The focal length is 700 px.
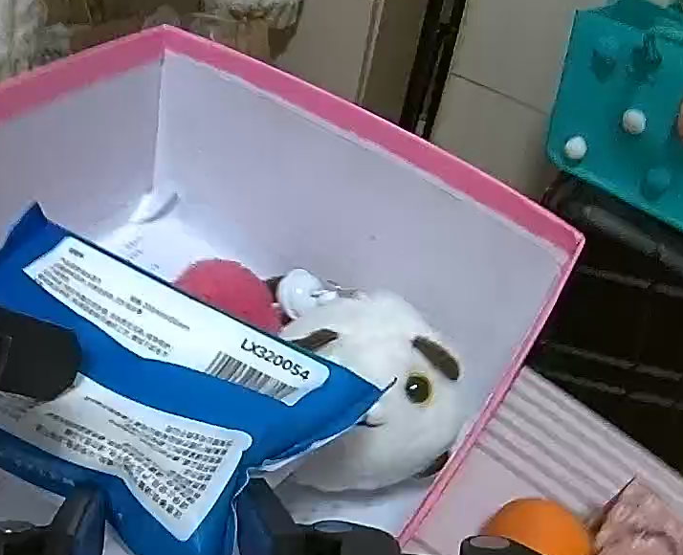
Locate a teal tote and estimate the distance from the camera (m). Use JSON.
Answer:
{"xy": [680, 124], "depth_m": 0.682}

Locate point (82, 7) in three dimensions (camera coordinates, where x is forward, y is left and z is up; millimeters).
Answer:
(1287, 485, 549)

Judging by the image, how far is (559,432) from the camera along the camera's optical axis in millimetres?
331

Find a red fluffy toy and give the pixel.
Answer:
(224,286)

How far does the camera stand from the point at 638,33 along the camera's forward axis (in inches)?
26.85

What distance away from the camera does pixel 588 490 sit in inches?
12.13

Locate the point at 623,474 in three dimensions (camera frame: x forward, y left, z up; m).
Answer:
(0.321, -0.141, -0.089)

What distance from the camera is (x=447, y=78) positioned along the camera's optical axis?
1006 mm

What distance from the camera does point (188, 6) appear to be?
1.226 metres

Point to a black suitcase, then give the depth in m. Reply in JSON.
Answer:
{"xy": [662, 344], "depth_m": 0.802}

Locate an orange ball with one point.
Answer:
[534, 529]

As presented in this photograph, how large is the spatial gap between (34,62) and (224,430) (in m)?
0.865

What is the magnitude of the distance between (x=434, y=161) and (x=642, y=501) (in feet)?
0.493

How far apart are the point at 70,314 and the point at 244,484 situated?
70 mm

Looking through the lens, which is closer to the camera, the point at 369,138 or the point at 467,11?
the point at 369,138

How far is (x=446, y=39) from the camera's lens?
975 millimetres

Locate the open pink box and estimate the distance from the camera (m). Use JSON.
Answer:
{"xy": [366, 124], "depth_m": 0.280}

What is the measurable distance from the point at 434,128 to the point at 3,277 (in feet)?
3.069

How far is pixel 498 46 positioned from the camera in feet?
3.096

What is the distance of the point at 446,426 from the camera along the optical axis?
23.3 cm

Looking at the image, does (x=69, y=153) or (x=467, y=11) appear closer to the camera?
(x=69, y=153)

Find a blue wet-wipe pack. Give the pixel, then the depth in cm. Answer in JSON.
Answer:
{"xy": [156, 383], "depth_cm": 16.4}
